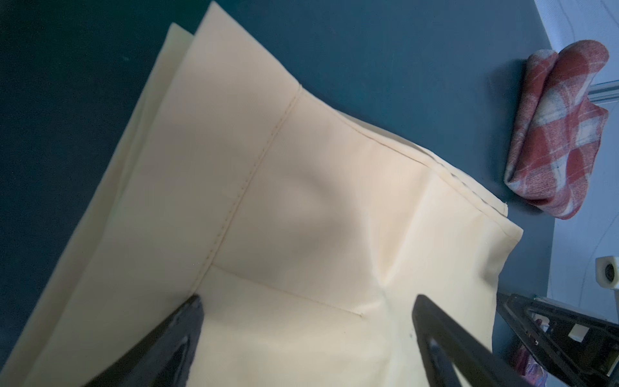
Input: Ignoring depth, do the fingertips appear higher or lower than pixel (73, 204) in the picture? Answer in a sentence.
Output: The fingertips are lower in the picture.
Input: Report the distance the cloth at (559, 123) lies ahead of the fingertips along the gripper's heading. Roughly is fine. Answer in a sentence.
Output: For the fingertips to be even with the cloth at (559, 123), the arm must advance 23 centimeters.
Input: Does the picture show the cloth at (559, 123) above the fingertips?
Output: Yes.
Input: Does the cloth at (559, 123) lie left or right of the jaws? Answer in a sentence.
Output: Relative to the gripper, the cloth at (559, 123) is on the right.
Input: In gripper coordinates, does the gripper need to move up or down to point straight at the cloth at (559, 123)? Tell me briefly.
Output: It's up in the gripper's frame.
